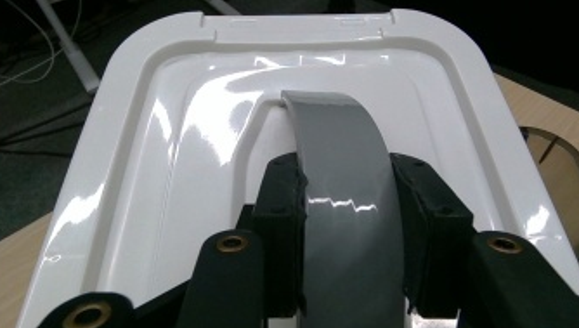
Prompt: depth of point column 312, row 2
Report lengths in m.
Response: About 2.059 m.

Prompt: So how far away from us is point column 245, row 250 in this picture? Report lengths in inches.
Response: The camera is 2.8 in from point column 245, row 250.

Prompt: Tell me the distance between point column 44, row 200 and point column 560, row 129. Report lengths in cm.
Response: roughly 145.5 cm

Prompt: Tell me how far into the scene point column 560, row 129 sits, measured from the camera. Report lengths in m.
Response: Its depth is about 0.454 m.

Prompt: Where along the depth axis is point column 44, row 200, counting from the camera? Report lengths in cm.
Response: Point column 44, row 200 sits about 131.0 cm away.

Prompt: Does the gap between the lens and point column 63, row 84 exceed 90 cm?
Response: yes

